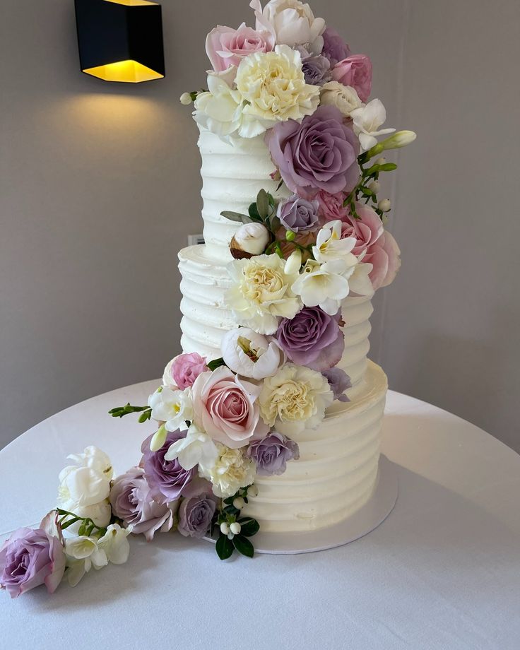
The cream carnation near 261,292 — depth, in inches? 28.9 inches
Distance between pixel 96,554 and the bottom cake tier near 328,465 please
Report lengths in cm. 23.1 centimeters
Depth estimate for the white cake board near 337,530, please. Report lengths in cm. 85.6 centimeters
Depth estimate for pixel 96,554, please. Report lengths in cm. 79.5 centimeters
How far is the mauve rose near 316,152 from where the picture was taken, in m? 0.748 meters
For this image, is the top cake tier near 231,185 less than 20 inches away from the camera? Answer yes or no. no
